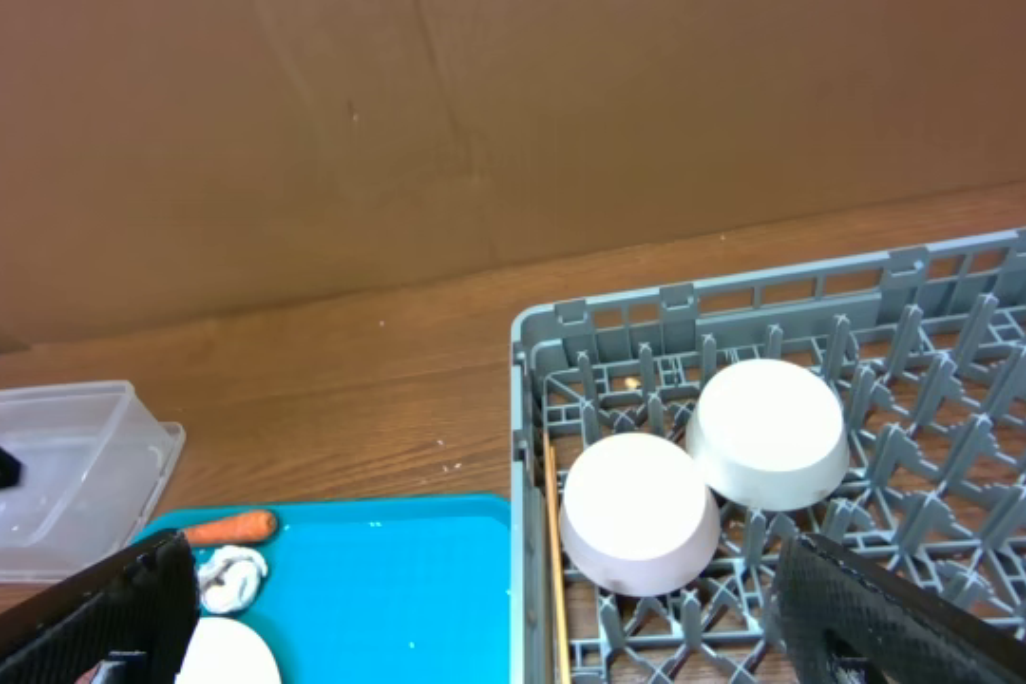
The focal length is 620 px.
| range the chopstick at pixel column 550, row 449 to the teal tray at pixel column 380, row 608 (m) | 0.199 |
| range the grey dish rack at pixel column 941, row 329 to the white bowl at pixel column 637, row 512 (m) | 0.353 |
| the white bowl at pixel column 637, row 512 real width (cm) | 10.7 |
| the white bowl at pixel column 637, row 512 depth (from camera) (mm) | 423 |
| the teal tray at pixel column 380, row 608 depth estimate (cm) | 52.1 |
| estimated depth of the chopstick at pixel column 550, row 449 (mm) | 561 |
